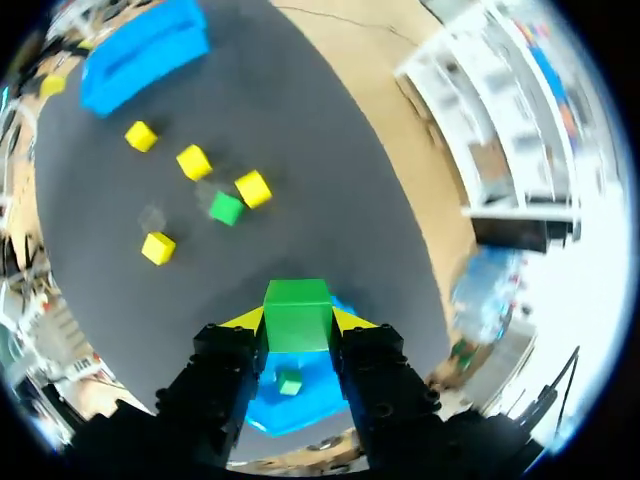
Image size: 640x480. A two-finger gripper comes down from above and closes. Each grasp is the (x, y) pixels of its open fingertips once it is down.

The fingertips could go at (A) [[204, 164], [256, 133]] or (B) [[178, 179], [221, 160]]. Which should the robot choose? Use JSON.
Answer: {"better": "B", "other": "finger_hits_object"}

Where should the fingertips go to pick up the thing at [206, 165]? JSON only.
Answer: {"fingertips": [[181, 176], [214, 153]]}

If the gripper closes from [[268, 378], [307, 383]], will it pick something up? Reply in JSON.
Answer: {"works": true}

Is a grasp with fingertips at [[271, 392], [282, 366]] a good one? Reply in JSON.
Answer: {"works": false, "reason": "slips"}

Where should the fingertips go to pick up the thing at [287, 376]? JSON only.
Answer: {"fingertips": [[272, 378], [303, 384]]}

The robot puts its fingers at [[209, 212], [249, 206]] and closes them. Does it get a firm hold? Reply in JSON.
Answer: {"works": false, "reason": "blocked"}

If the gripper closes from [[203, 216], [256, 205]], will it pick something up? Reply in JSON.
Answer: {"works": false, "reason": "blocked"}

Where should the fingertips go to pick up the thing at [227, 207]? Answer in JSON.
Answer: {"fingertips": [[211, 200], [247, 218]]}

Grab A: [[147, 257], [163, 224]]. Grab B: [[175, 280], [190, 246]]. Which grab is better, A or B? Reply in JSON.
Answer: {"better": "A", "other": "misses"}

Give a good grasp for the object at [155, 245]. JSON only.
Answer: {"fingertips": [[159, 266], [166, 226]]}

